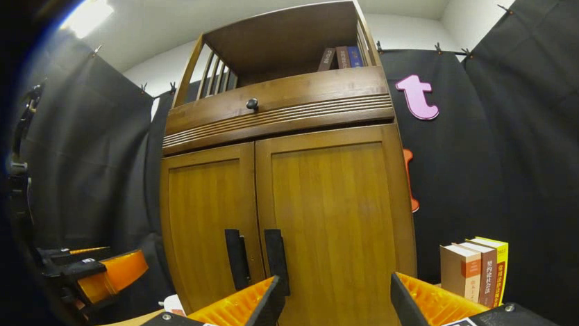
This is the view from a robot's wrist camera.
### The top shelf located at 284,39 — depth (inches)? Digits only.
32.7

### Looking at this photo, what's the depth of the door panels located at 332,224 (inches)? Digits only.
15.3

### How far away does pixel 405,101 sit from the point where this was shot (inches)? Digits only.
40.4

### Report the depth value at pixel 323,180. Report lengths in inches. Digits only.
16.2

### Camera distance of pixel 466,175 (inches)? Digits only.
32.6

### For pixel 357,36 and pixel 357,184, whose distance to the camera is larger?
pixel 357,36

### Give me the depth of pixel 483,123. Report lengths in inches. Digits only.
33.0

